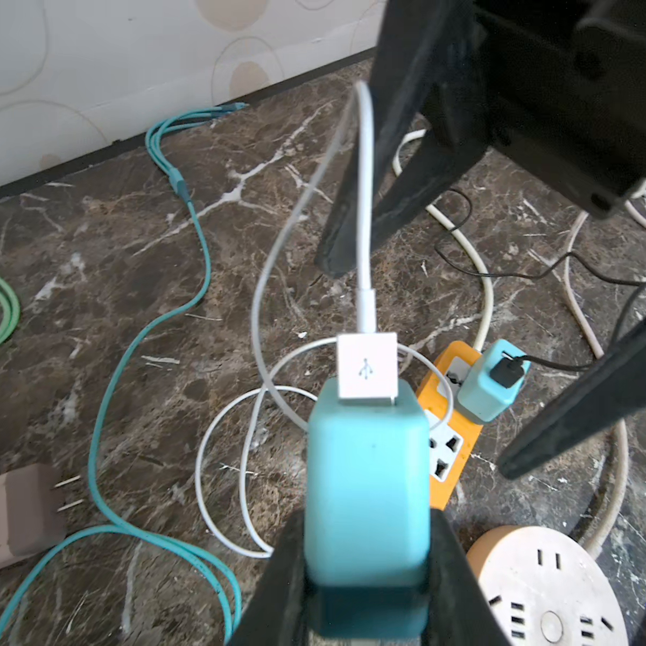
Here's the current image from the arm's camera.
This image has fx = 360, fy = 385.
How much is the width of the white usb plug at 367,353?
1.3 centimetres
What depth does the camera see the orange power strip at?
25.6 centimetres
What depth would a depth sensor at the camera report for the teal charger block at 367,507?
7.1 centimetres
